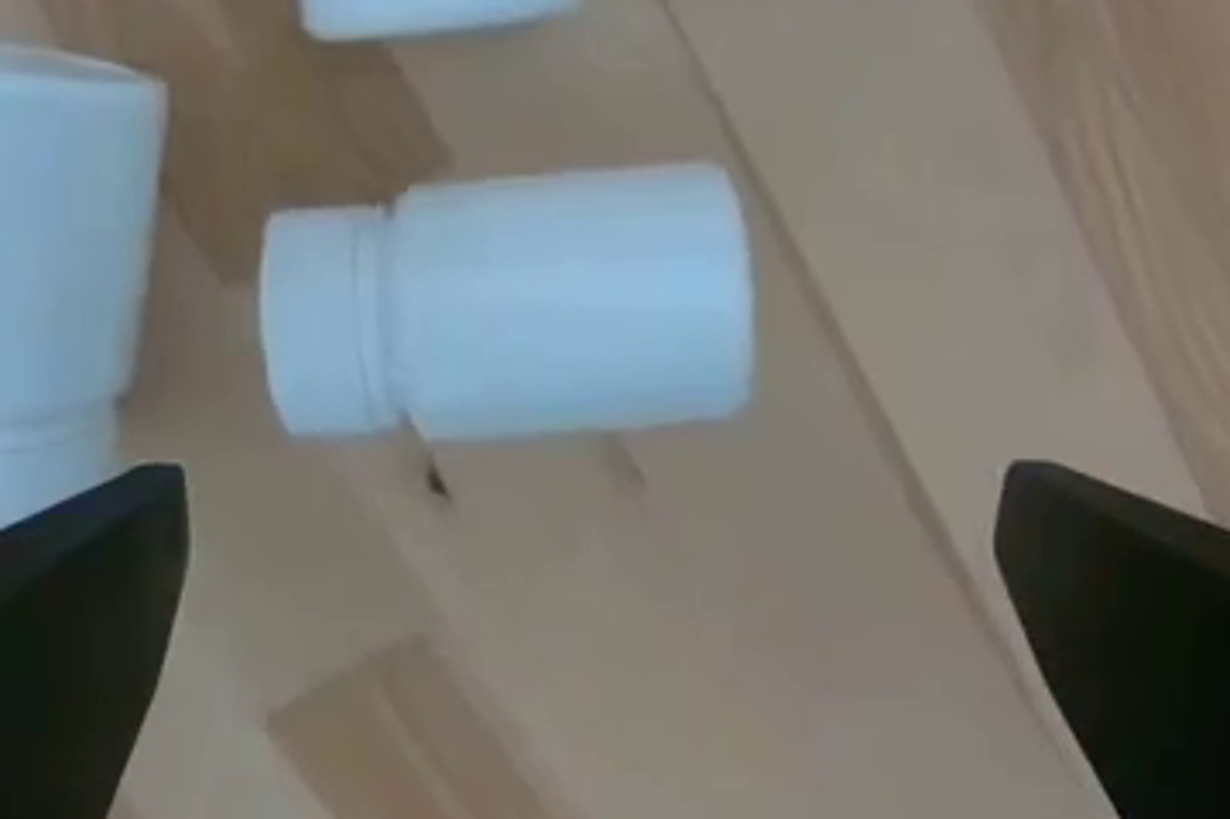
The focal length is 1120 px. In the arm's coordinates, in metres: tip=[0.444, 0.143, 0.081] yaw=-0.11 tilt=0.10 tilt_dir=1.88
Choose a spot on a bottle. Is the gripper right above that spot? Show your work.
Bottle: pixel (522, 306)
Spot straight below the gripper: (581, 349)
Gap right in the picture ≈ -0.009 m
Gap up in the picture ≈ 0.005 m
Picture right, in the arm's axes = (cos(yaw), sin(yaw)) = (cos(-0.11), sin(-0.11)) = (0.994, -0.110)
Picture up, in the arm's axes = (-sin(yaw), cos(yaw)) = (0.110, 0.994)
Move = gap right * picture right + gap up * picture up = -0.009 * (0.994, -0.110) + 0.005 * (0.110, 0.994) = (-0.008, 0.006) m
New position = tip + move = (0.444, 0.143) + (-0.008, 0.006) = (0.436, 0.149) m
Length of the move = sqrt((-0.008)^2 + 0.006^2) = 0.010 m
Lined up (within 0.02 m)? 0.010 < 0.02, so yes
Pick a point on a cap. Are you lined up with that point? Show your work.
Cap: pixel (323, 279)
Spot straight below the gripper: (581, 349)
Gap right in the picture ≈ -0.037 m
Gap up in the picture ≈ 0.008 m
Picture right, in the arm's axes = (cos(yaw), sin(yaw)) = (cos(-0.11), sin(-0.11)) = (0.994, -0.110)
Picture up, in the arm's axes = (-sin(yaw), cos(yaw)) = (0.110, 0.994)
Move = gap right * picture right + gap up * picture up = -0.037 * (0.994, -0.110) + 0.008 * (0.110, 0.994) = (-0.036, 0.012) m
New position = tip + move = (0.444, 0.143) + (-0.036, 0.012) = (0.408, 0.155) m
Length of the move = sqrt((-0.036)^2 + 0.012^2) = 0.038 m
Lined up (within 0.02 m)? 0.038 >= 0.02, so no
